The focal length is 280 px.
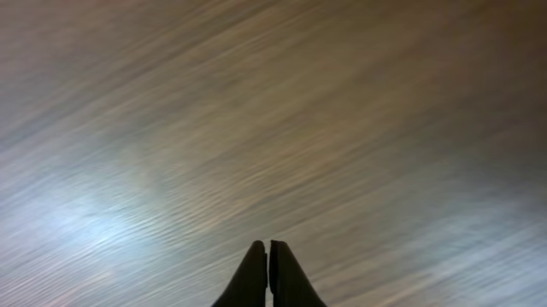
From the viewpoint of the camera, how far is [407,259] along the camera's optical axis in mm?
223

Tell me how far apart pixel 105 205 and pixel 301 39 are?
221 millimetres

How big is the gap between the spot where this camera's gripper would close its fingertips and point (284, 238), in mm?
141

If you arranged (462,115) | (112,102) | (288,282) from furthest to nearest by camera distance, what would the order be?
(112,102) > (462,115) > (288,282)

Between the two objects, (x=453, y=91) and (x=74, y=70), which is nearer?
(x=453, y=91)

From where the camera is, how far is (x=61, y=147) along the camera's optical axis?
0.245 metres

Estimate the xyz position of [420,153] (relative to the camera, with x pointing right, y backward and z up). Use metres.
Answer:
(0.120, -0.221, 0.000)

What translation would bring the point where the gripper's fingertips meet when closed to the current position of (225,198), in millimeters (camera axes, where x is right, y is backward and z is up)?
(-38, -139, -4)

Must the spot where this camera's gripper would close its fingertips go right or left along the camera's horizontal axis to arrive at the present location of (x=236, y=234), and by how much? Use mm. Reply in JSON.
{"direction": "left", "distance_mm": 29}

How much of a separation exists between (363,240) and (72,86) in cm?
28.4

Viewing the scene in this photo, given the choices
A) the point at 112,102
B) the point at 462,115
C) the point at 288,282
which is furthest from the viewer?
the point at 112,102

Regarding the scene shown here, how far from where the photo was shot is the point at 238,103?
0.232m

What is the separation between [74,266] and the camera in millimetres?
245

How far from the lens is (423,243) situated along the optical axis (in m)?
0.222

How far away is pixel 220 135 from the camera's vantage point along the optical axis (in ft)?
0.765

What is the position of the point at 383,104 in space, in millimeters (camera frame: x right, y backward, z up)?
(91, -223, 39)

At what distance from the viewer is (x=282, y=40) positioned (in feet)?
0.748

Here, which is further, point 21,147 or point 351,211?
point 21,147

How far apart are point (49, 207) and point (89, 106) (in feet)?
0.324

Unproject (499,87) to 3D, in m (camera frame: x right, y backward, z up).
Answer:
(0.180, -0.215, 0.051)

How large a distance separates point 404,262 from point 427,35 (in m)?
0.184

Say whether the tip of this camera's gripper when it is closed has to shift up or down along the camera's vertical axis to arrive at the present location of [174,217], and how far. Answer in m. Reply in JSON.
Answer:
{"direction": "down", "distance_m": 0.021}

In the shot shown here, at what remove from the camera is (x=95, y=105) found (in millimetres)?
242

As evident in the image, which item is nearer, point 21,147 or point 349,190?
point 349,190

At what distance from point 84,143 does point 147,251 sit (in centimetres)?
11.0

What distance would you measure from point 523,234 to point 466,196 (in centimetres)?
5.2

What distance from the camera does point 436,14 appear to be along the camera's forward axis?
0.218 m
